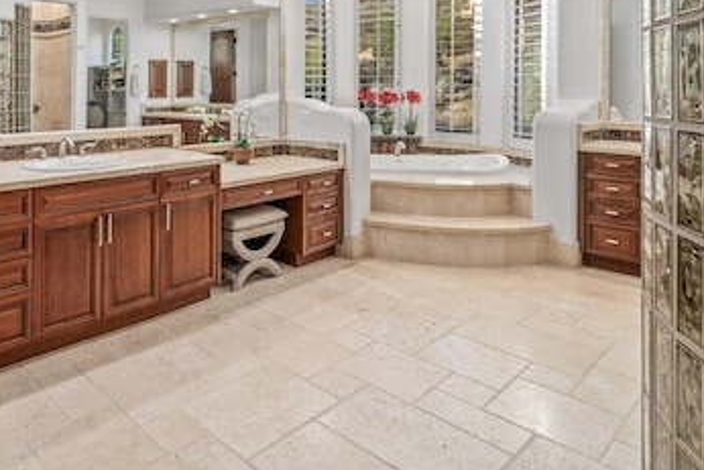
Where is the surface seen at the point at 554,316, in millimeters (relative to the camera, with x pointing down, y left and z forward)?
(453, -1154, 3961)

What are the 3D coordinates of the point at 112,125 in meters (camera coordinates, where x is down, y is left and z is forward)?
(-0.70, 1.53, 3.63)

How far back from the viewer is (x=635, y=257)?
480 centimetres

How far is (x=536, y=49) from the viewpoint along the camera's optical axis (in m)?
6.34

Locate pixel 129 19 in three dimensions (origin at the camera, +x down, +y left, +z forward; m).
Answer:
(-1.41, 1.45, 3.65)

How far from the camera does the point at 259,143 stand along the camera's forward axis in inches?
192

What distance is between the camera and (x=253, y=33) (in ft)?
15.3

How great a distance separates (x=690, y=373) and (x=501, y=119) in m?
5.63

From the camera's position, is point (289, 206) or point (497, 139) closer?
point (289, 206)

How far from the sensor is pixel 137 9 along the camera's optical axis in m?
3.69

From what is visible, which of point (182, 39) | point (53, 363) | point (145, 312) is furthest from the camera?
point (182, 39)

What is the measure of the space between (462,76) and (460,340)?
4145 mm

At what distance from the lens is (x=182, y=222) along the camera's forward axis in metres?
3.47

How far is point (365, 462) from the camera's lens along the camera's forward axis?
7.58ft

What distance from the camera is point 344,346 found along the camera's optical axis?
10.8 ft

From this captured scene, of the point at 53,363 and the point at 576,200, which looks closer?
the point at 53,363

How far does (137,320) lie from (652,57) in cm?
282

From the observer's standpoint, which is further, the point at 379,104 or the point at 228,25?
the point at 379,104

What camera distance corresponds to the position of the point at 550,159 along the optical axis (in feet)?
16.2

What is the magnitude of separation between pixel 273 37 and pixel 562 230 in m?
2.70

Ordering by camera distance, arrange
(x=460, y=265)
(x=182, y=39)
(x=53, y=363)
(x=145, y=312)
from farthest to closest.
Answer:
1. (x=460, y=265)
2. (x=182, y=39)
3. (x=145, y=312)
4. (x=53, y=363)

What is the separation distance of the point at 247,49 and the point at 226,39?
0.21 metres

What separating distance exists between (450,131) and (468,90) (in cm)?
49
